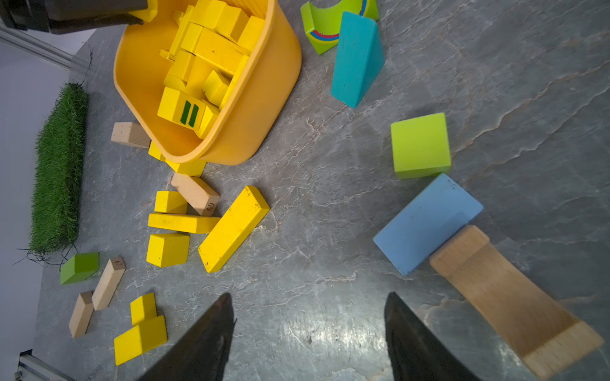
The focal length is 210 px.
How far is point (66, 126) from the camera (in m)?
0.457
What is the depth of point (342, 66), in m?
0.171
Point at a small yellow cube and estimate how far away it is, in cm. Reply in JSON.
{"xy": [143, 306], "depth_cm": 26.6}
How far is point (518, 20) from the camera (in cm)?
13.6
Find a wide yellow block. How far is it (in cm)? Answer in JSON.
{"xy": [248, 209], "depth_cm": 20.3}
